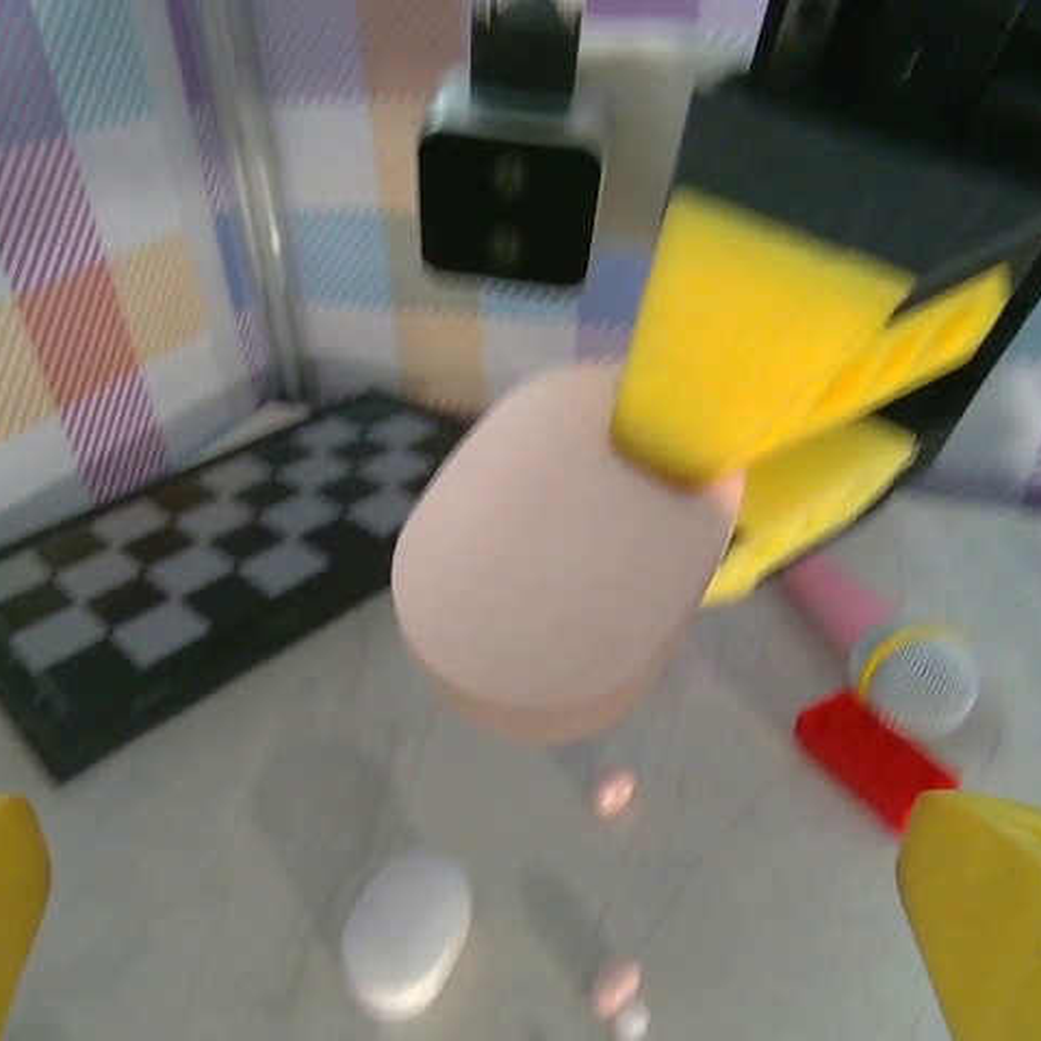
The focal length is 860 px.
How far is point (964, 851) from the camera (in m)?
0.08
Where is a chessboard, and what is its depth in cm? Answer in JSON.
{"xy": [103, 623], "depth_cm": 46.5}
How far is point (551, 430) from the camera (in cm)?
12.4
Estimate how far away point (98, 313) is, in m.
0.65
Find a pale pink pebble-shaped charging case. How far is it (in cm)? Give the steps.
Pixel: (551, 573)
Endpoints: (440, 688), (644, 469)
Apparent span = √((644 − 440)² + (688 − 469)²) = 299 px
True span ≈ 4.1 cm
Distance from the camera = focal length × true span ÷ apparent span = 860 × 4.1 ÷ 299 = 11.8 cm
